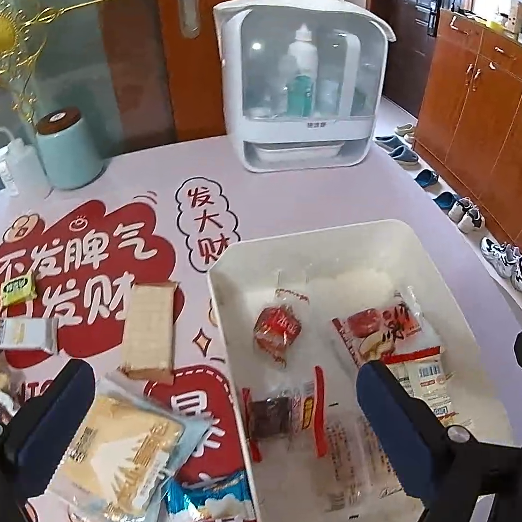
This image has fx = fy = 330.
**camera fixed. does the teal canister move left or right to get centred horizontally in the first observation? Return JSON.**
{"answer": "right"}

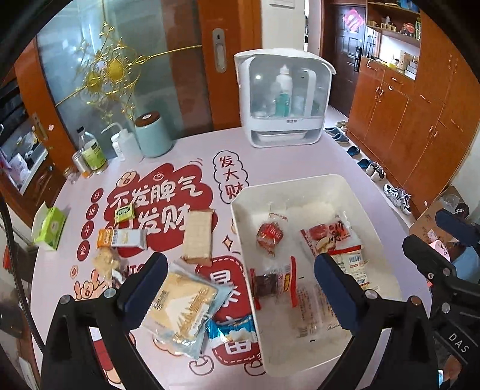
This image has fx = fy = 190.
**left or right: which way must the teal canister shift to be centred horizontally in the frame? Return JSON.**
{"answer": "right"}

